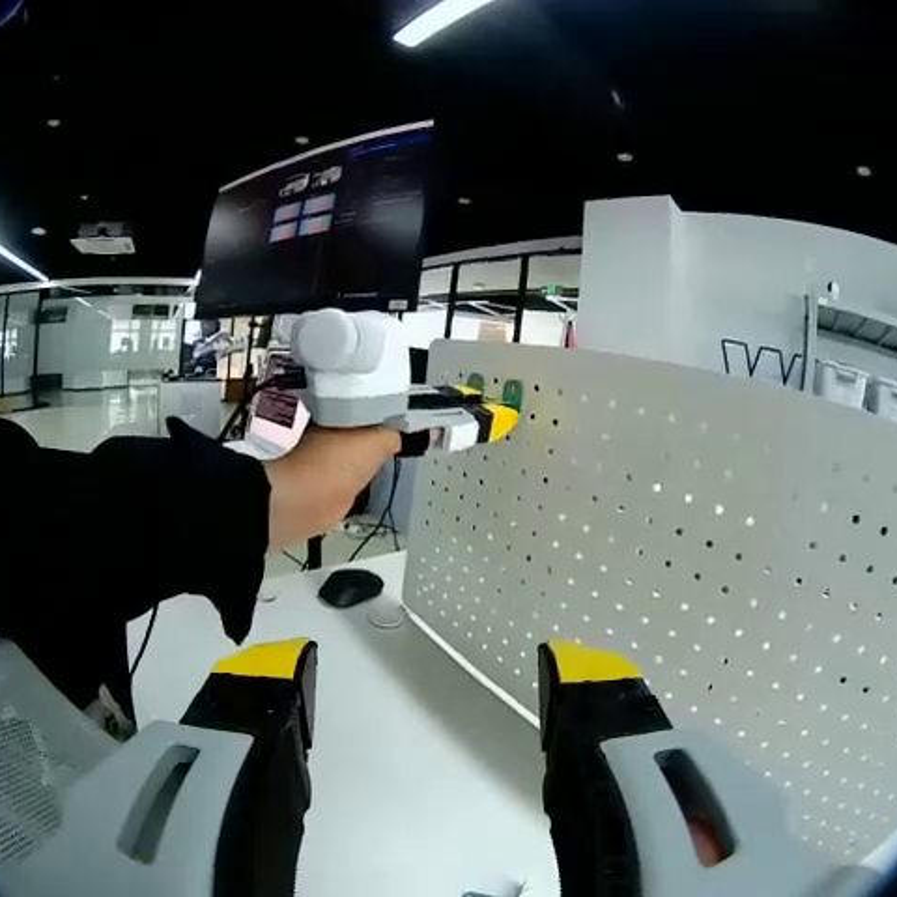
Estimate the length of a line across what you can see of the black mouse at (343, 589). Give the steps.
Real size ≈ 9.2 cm
Edges: (320, 589), (382, 589)
Size in the image = 382 - 320 = 62 px
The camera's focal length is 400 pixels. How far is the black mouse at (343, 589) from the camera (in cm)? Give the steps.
Distance = focal length · real size / size in the image = 400 · 9.2 / 62 = 59.4 cm
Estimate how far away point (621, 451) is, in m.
0.272
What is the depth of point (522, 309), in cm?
404.2
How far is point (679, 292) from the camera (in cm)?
212.5
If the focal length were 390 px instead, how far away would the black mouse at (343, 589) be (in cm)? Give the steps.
Distance = focal length · real size / size in the image = 390 · 9.2 / 62 = 57.9 cm
